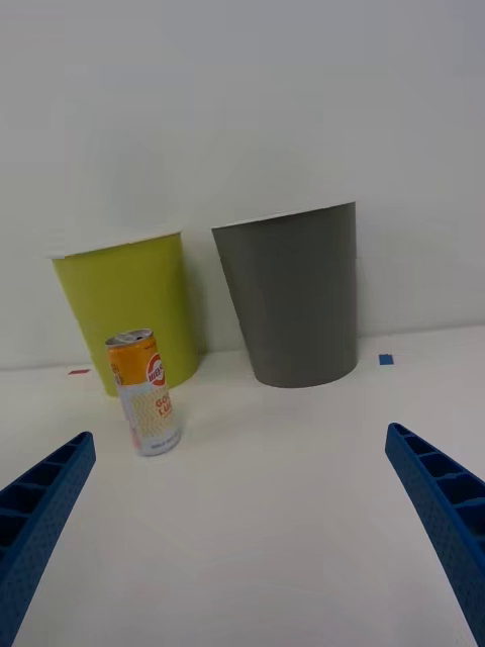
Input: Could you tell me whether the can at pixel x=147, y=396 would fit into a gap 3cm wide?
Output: no
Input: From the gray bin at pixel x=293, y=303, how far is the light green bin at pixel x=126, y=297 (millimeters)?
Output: approx. 231mm
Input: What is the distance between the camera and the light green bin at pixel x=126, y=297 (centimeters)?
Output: approx. 55.1cm
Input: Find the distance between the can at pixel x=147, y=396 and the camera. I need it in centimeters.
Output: approx. 41.8cm
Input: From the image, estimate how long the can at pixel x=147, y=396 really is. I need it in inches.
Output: approx. 5.5in
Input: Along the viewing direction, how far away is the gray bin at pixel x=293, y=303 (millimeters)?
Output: approx. 495mm
